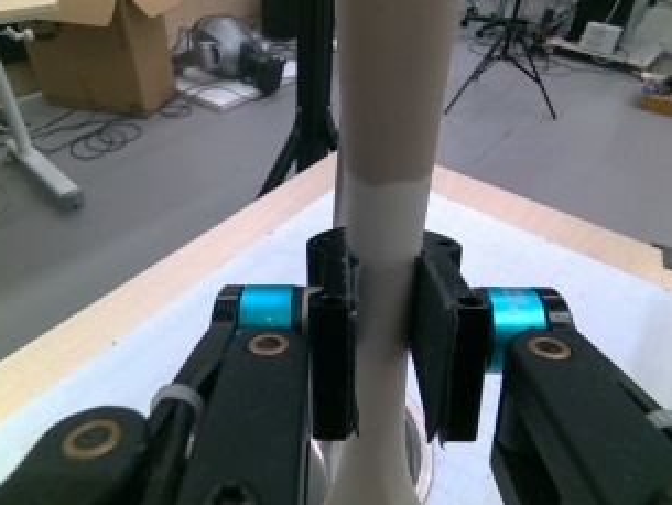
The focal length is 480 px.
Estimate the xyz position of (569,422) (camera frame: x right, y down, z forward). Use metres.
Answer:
(0.027, 0.020, 0.056)

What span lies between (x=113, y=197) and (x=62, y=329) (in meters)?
1.38

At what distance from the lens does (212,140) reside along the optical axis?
2.01 meters

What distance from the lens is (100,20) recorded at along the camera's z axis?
1.80 metres

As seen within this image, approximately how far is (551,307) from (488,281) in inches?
17.20

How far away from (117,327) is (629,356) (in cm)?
46.2

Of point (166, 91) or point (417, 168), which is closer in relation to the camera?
point (417, 168)

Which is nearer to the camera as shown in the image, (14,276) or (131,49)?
(14,276)

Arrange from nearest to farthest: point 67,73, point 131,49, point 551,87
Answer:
point 131,49 → point 67,73 → point 551,87

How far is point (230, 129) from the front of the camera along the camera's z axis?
2.10 metres

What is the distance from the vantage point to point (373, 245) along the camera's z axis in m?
0.09

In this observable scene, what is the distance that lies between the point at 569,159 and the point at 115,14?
1.98m

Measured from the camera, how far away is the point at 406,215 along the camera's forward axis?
87 millimetres

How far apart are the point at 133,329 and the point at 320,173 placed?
336 millimetres

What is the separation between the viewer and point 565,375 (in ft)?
0.21

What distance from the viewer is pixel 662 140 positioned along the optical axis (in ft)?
7.54

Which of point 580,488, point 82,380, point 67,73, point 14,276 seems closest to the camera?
point 580,488

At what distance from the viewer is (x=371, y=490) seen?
123mm

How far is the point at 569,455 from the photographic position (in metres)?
0.05

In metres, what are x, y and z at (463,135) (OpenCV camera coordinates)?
(0.590, -0.540, 2.205)

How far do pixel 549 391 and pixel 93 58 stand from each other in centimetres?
235.8

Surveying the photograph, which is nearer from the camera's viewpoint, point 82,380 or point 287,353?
point 287,353

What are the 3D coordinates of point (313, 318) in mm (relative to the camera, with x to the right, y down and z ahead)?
(-4, 11, 77)
